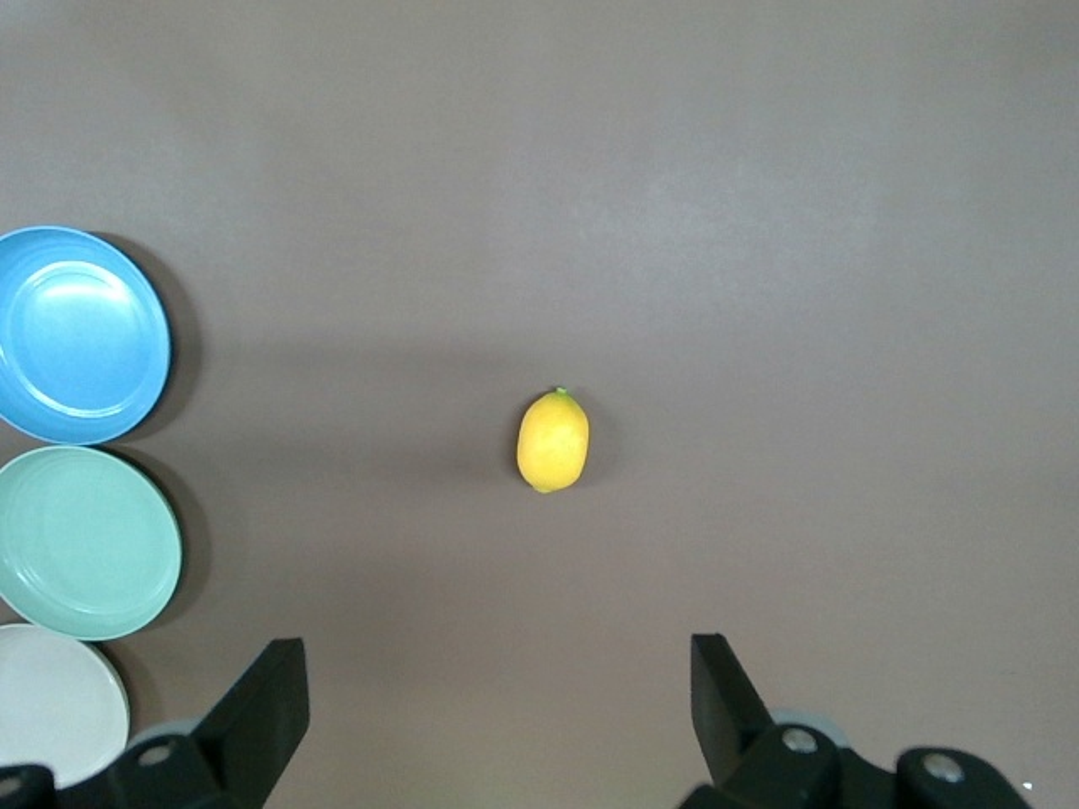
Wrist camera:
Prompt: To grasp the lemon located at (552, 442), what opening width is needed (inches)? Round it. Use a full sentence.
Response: The physical width of the lemon located at (552, 442) comes out to 2 inches.

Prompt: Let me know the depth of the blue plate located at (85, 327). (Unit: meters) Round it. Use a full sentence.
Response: The distance from the camera to the blue plate located at (85, 327) is 0.59 meters.

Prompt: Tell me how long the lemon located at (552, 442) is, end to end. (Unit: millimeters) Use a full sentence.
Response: A ruler laid along the lemon located at (552, 442) would read about 86 millimeters.

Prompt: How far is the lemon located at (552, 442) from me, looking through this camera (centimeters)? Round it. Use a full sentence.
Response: The estimated depth of the lemon located at (552, 442) from the camera is 55 centimeters.

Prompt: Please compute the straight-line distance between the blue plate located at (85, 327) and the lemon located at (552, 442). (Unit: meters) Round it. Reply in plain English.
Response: Straight-line distance, the blue plate located at (85, 327) to the lemon located at (552, 442): 0.44 meters.

